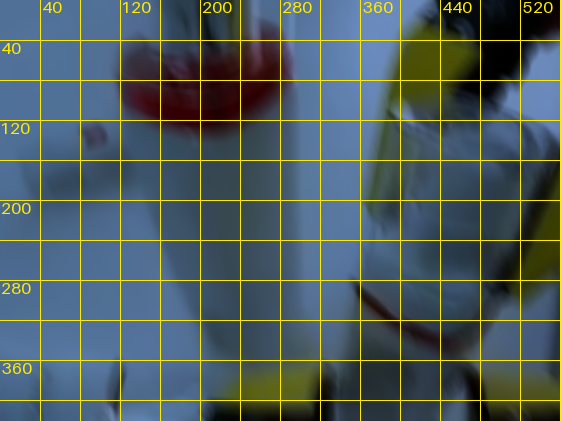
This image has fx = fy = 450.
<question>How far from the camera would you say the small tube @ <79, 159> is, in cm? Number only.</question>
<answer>24.7</answer>
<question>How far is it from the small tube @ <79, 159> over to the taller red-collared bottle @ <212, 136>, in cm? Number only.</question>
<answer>18.4</answer>
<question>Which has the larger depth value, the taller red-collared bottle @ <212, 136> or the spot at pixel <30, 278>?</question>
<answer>spot at pixel <30, 278></answer>
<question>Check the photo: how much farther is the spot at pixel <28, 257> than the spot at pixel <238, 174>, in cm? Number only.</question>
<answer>11.9</answer>
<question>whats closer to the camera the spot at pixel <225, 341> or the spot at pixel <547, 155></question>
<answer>spot at pixel <547, 155></answer>
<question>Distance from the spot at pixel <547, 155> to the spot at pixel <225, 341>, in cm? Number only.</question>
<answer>12.8</answer>
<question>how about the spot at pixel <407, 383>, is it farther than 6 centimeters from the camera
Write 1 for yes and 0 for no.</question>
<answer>1</answer>
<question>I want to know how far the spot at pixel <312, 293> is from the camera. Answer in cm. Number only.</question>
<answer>20.6</answer>
